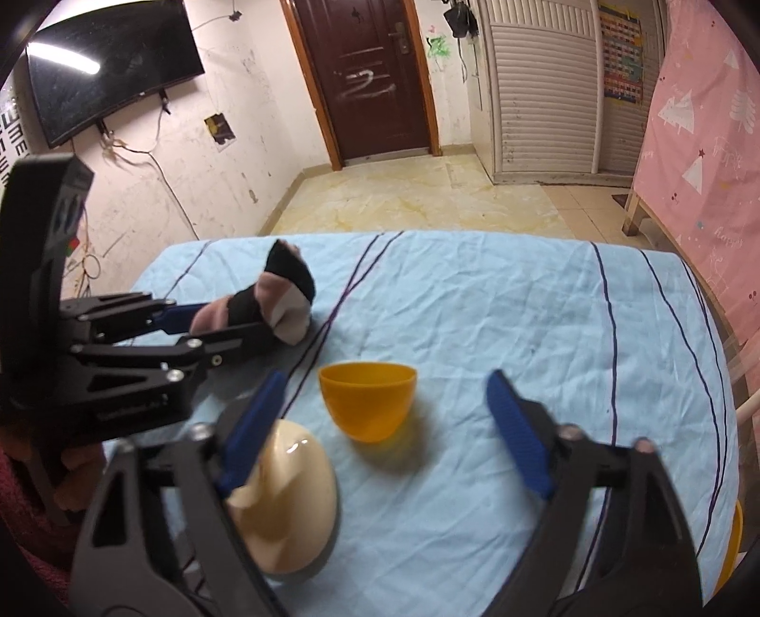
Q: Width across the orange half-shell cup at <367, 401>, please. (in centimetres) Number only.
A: 3.6
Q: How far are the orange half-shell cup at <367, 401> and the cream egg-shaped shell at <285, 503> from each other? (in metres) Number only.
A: 0.059
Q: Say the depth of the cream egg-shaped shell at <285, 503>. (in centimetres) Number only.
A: 9.4
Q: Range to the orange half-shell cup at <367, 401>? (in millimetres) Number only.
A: 104
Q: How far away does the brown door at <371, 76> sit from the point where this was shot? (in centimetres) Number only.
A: 170.7
